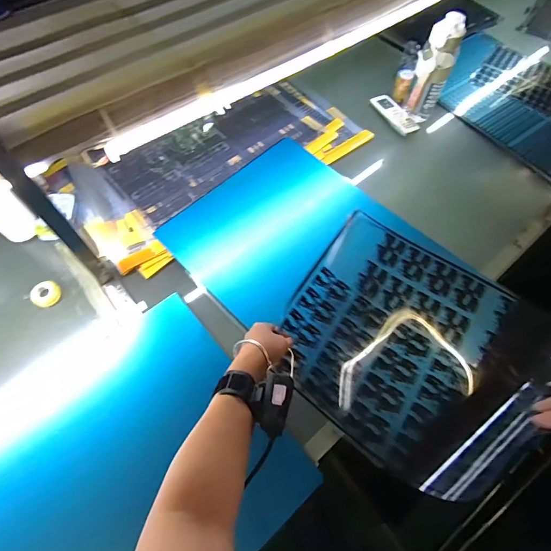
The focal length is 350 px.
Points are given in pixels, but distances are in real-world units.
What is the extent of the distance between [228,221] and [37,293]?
39.5 centimetres

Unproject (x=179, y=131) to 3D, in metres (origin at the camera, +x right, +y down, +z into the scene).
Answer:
(-0.240, -0.358, 0.869)

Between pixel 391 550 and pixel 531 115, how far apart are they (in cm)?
124.1

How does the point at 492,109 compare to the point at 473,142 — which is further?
the point at 492,109

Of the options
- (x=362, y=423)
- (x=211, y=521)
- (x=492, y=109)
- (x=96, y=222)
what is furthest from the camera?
(x=492, y=109)

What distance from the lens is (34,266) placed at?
0.776m

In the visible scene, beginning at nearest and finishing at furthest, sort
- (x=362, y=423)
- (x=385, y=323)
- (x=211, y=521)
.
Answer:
1. (x=211, y=521)
2. (x=362, y=423)
3. (x=385, y=323)

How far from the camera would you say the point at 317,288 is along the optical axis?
0.658m

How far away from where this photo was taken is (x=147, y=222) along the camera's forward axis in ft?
2.425

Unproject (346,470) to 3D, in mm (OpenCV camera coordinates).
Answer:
(206, 568, 1011)

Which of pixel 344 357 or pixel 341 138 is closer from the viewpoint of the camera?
pixel 344 357

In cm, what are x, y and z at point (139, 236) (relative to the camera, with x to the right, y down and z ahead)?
(-28.5, -8.1, 72.7)

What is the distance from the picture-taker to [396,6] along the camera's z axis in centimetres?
68.3

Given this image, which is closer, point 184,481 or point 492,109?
point 184,481

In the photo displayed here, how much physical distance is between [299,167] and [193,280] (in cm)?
35.9

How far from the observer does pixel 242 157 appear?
33.04 inches

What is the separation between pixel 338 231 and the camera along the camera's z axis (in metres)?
0.747

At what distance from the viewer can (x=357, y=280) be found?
69.6cm

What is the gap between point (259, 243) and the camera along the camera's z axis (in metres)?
0.752

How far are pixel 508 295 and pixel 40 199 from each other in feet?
2.740

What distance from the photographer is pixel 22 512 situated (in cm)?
57.2

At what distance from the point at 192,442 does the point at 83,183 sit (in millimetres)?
680

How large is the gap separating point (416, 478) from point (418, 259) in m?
0.410
